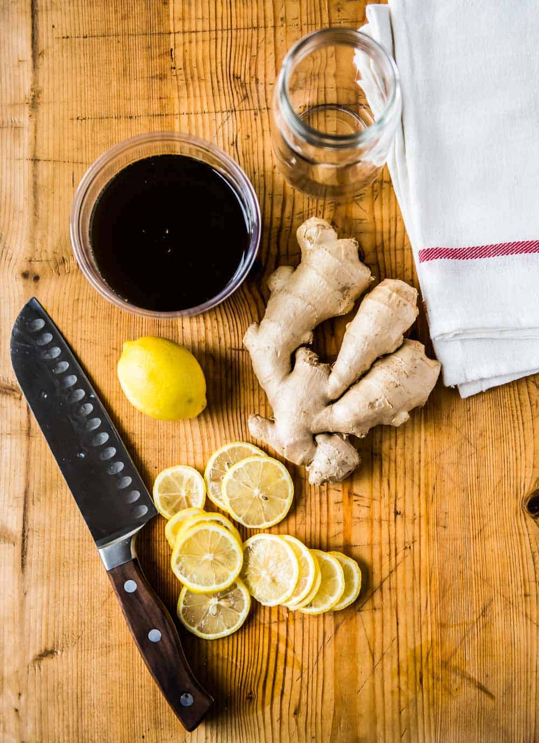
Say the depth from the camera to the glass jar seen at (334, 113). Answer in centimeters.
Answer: 67.0 cm
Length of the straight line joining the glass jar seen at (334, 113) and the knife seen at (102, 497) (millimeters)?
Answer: 307 mm
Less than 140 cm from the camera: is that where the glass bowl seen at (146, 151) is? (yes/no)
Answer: yes
